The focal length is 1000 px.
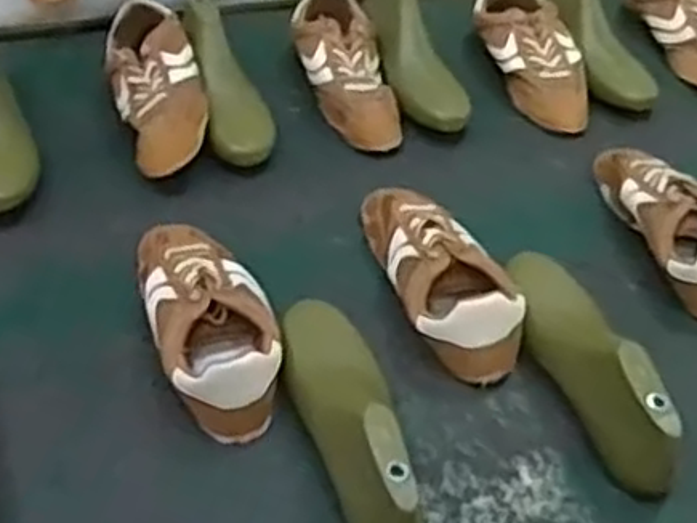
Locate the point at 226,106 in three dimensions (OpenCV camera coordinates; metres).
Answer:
(-0.131, -0.166, 1.077)

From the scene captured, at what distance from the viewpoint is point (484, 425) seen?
2.885ft

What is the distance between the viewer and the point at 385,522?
718 mm

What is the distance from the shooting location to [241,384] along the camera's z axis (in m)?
0.81

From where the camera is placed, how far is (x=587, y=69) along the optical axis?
1228mm

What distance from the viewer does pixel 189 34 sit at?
3.672 feet

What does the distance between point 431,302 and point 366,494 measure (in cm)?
23.9

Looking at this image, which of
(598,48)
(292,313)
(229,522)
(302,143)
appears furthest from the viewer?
(598,48)

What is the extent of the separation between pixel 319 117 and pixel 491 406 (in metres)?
0.42

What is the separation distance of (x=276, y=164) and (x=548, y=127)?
1.097 ft

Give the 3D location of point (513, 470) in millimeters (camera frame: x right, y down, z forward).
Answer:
(139, 176, 849)

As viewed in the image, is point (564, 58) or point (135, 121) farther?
point (564, 58)

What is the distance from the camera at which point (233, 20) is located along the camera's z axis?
1186mm

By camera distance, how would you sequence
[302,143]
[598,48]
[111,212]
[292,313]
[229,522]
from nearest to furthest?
1. [229,522]
2. [292,313]
3. [111,212]
4. [302,143]
5. [598,48]

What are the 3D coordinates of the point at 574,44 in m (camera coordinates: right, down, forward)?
(0.276, -0.266, 1.242)

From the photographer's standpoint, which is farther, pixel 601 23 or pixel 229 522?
pixel 601 23

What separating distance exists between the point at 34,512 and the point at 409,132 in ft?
1.99

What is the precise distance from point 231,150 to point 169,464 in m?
0.38

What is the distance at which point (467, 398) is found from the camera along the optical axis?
89.9 cm

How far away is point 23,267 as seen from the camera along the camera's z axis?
3.050 feet

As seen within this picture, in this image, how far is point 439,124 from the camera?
3.689 ft

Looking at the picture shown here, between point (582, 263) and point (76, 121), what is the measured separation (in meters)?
0.55

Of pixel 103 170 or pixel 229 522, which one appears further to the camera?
pixel 103 170
